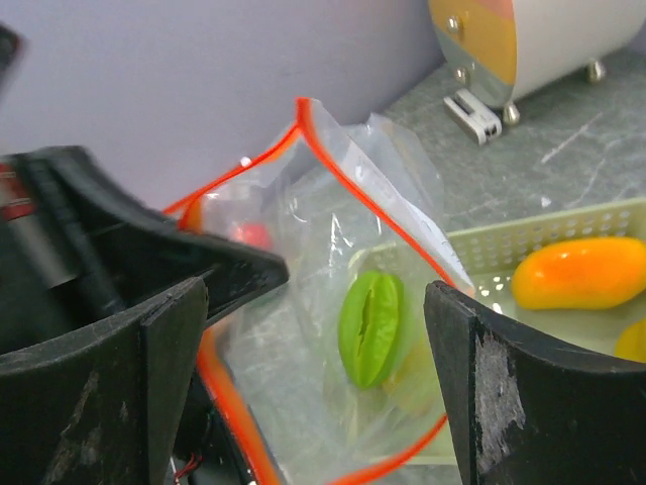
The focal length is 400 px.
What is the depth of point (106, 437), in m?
0.083
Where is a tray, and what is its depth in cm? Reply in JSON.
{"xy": [525, 237], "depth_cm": 39.8}
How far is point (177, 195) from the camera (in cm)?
61.6
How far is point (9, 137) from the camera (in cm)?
46.0
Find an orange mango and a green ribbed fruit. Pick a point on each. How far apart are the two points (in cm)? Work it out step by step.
Orange mango: at (580, 274), depth ≈ 36.5 cm
Green ribbed fruit: at (370, 325), depth ≈ 33.9 cm
Offset in the image plane ≈ 20.2 cm
Depth offset = 36.5 - 33.9 = 2.6 cm
Straight-line distance = √(offset in the image plane² + depth offset²) = √(20.2² + 2.6²) = 20.4 cm
